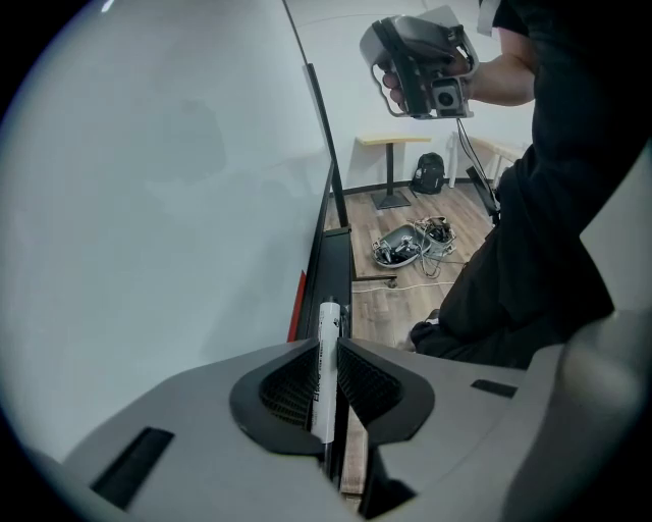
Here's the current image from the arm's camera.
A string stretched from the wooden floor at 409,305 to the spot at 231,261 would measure 93 centimeters.
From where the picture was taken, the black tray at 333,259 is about 19 centimeters away.
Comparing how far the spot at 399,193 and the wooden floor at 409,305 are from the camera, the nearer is the wooden floor at 409,305.
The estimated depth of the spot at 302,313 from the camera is 15 centimeters.
